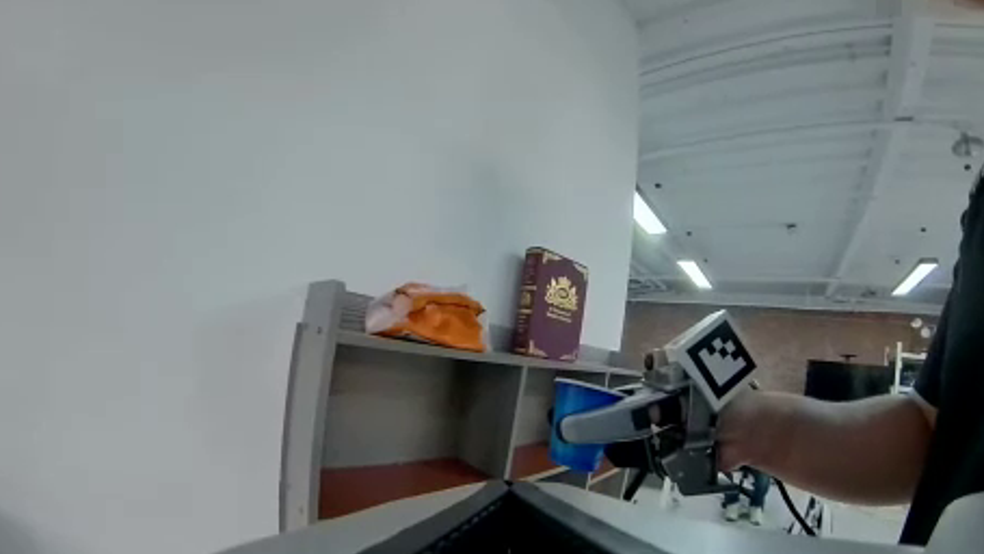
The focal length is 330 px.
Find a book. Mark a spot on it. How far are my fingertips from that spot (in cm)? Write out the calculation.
Where the fingertips would meet: pixel (526, 473), depth ≈ 11.0 cm
Book: pixel (554, 282), depth ≈ 67.9 cm
Forward = object depth - fingertip depth = 67.9 - 11.0 = 56.9 cm
Right of the fingertips ≈ 9.9 cm
Down from the fingertips ≈ -13.9 cm
Total distance = √(forward² + right² + down²) = √(56.9² + 9.9² + (-13.9)²) = 59.4 cm
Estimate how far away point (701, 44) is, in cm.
121.9
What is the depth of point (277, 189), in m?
0.368
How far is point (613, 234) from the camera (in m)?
1.023
